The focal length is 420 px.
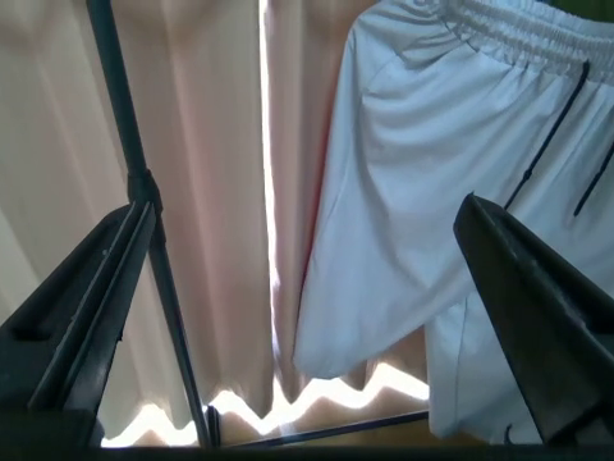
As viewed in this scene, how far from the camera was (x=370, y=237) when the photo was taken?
70.1cm

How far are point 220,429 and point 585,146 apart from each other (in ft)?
3.29

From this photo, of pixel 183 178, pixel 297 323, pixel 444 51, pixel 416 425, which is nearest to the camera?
pixel 444 51

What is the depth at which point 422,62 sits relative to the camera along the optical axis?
0.51 meters

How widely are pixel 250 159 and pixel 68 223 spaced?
0.32 meters

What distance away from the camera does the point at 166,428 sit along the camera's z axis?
1074mm

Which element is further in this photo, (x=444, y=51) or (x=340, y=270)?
(x=340, y=270)

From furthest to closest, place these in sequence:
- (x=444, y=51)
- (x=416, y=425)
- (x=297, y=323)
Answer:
(x=416, y=425), (x=297, y=323), (x=444, y=51)

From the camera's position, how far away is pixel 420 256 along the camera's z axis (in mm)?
654

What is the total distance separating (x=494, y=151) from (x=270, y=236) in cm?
38.1

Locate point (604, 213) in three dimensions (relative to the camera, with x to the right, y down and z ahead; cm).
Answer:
(31.7, -1.9, 47.6)

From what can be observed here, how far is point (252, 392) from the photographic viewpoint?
106.1cm

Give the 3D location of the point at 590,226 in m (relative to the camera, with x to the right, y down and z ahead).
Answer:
(0.313, -0.005, 0.492)

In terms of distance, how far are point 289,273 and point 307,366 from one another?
248 millimetres

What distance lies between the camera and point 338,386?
1146 millimetres

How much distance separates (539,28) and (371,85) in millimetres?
187

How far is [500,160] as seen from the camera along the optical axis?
0.51 metres

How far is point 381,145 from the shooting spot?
0.58 metres

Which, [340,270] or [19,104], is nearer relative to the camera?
[19,104]

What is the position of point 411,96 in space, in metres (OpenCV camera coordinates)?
(0.126, -0.164, 0.527)

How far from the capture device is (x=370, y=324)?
79.5 centimetres

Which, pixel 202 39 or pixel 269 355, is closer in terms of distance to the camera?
pixel 202 39

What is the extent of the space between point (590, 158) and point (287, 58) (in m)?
0.36
